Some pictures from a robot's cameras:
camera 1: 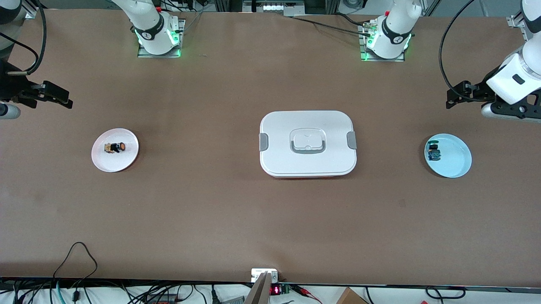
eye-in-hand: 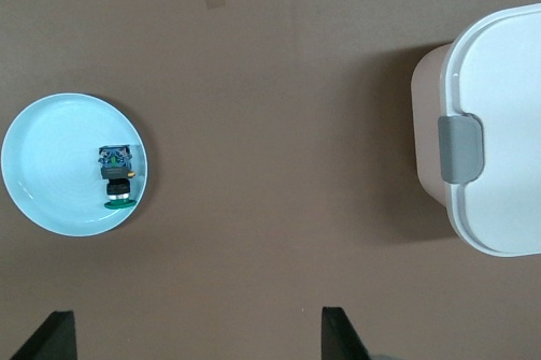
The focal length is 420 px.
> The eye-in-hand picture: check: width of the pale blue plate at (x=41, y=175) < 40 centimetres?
Yes.
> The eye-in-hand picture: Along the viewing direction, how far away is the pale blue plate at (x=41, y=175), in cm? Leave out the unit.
54.1
